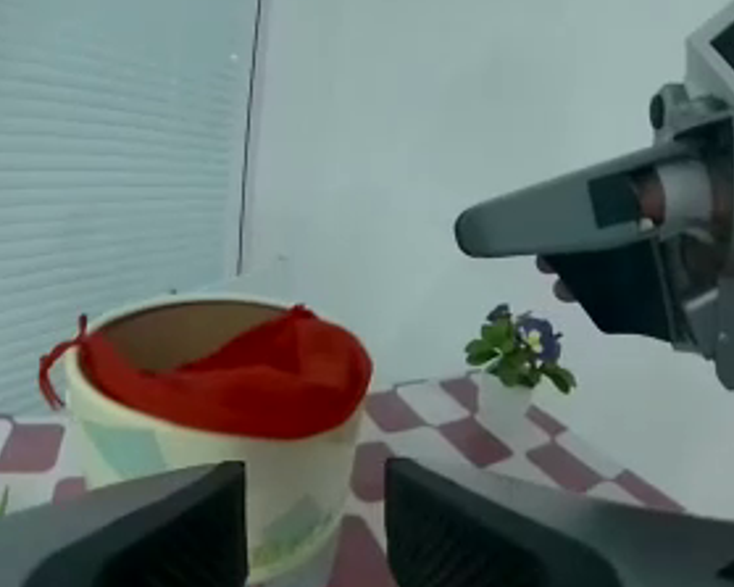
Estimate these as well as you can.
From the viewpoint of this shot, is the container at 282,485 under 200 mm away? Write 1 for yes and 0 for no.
1

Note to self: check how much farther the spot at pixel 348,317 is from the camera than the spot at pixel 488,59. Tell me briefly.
278 mm behind.

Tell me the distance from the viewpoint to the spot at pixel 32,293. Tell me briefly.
Depth: 430 mm.

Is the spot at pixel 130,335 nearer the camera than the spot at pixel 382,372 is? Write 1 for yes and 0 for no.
1

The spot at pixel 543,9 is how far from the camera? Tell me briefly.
Roughly 705 mm from the viewpoint.

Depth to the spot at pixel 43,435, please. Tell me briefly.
335 mm or so.

